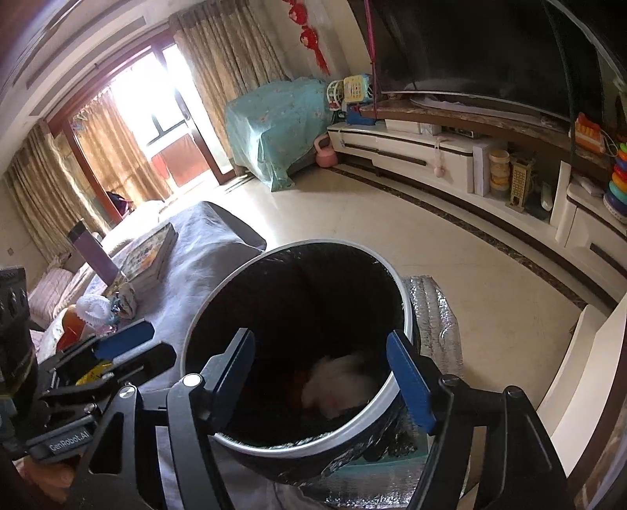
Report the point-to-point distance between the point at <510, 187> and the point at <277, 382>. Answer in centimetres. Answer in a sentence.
The point at <277, 382> lies at a distance from the point at <510, 187> of about 103.0 centimeters.
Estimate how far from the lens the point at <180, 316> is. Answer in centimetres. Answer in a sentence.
Looking through the camera, the point at <180, 316> is about 25.4 centimeters away.
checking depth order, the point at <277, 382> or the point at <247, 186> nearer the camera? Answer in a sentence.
Between the point at <277, 382> and the point at <247, 186>, the one more in the foreground is the point at <277, 382>.
